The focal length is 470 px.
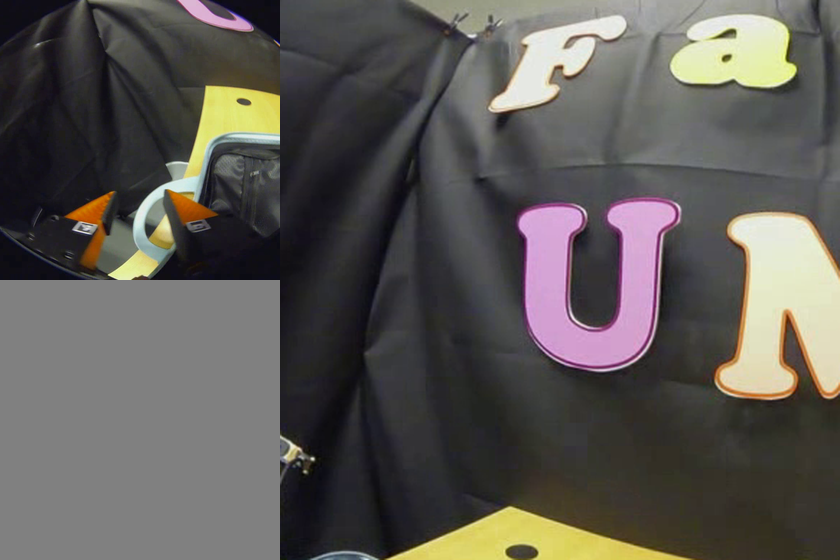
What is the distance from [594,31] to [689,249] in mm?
714

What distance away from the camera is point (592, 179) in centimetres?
85.4

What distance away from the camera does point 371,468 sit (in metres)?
0.946

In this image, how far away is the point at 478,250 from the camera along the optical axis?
37.62 inches

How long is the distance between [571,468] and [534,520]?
0.504 feet

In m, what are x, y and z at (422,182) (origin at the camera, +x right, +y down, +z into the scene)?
(-0.337, -0.273, 1.066)

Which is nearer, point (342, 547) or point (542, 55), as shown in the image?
point (342, 547)

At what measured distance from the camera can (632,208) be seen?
31.02 inches

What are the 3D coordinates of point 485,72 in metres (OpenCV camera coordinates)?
(-0.228, -0.622, 1.107)

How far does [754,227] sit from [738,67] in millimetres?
406

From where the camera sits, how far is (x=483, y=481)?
34.39 inches

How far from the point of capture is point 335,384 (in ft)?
2.989

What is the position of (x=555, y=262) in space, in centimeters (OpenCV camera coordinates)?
(-1.0, -3.8, 84.9)

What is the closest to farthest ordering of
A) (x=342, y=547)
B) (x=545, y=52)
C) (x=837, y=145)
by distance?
(x=837, y=145) → (x=342, y=547) → (x=545, y=52)

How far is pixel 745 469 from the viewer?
608 millimetres

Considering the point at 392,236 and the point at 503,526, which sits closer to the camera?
the point at 503,526

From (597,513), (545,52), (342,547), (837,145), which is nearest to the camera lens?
(837,145)

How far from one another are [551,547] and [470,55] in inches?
53.11

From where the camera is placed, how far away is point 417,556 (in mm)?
620

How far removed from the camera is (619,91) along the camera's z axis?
89.2 cm

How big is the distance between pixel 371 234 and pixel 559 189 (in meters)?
0.448

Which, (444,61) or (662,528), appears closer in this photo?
(662,528)

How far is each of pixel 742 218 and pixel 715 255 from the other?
0.276ft
